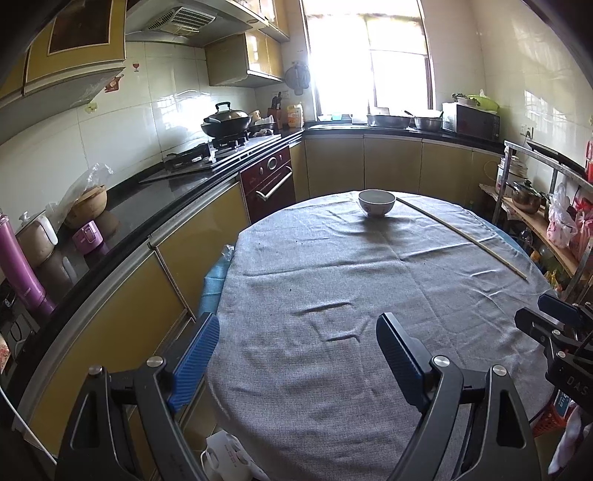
[INFO] the grey cloth at (334, 370) depth value (m): 0.295
[INFO] relative depth the point at (437, 102) wrt the point at (286, 226) (m): 0.795
[INFO] distant one of the black counter at (148, 207), the point at (319, 65): point at (319, 65)
[INFO] estimated depth of the long thin stick at (463, 235) (m): 0.520
[INFO] the point at (120, 178) depth value (m): 0.765
[INFO] spatial distance the point at (286, 226) to the grey cloth at (334, 370) (m): 0.447
[INFO] the point at (151, 191) z-depth (m): 0.638
